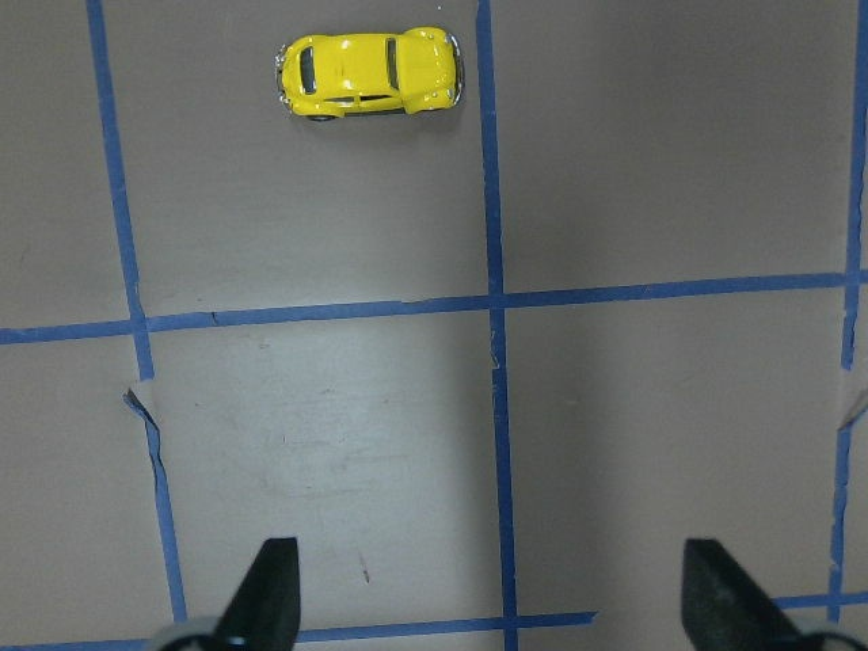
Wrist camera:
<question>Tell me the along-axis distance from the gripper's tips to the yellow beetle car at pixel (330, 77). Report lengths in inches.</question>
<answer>around 9.3 in</answer>
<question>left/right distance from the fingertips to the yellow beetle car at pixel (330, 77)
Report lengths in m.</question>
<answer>left by 0.077 m</answer>
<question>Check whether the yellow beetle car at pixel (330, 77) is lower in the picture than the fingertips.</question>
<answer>no</answer>
